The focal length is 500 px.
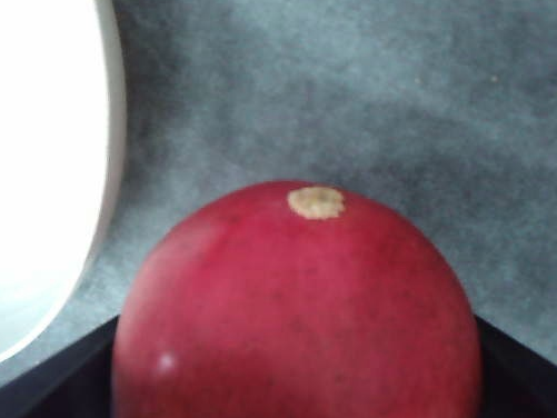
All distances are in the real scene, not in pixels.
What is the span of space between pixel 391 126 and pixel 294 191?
4.6 centimetres

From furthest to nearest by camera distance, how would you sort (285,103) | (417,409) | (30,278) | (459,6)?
1. (30,278)
2. (285,103)
3. (459,6)
4. (417,409)

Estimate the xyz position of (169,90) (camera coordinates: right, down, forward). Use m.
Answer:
(-0.033, -0.036, 0.154)

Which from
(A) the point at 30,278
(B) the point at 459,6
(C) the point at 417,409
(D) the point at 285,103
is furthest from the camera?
(A) the point at 30,278

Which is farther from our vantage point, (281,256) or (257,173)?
(257,173)

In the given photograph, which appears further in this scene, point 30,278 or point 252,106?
point 30,278

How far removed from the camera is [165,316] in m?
0.086

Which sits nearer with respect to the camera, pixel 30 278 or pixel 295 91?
pixel 295 91

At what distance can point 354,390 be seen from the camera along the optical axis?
77mm

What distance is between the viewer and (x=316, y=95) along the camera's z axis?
139 millimetres

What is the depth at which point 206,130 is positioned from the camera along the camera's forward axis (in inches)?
6.04

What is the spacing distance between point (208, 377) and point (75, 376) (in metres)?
0.025

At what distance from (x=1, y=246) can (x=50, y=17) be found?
87mm

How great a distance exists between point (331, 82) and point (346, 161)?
0.022 m

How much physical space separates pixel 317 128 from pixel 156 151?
2.13 inches

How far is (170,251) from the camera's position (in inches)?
3.86

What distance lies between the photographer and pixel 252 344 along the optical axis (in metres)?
0.079

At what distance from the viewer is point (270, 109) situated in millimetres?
145

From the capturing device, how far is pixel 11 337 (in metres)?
0.171

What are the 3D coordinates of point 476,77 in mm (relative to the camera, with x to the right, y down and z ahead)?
(49, -33, 124)

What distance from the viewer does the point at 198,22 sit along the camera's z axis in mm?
146

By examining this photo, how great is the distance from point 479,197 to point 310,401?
0.079m

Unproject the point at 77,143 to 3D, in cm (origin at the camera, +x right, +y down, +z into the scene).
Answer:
(-6.5, -2.1, 16.5)
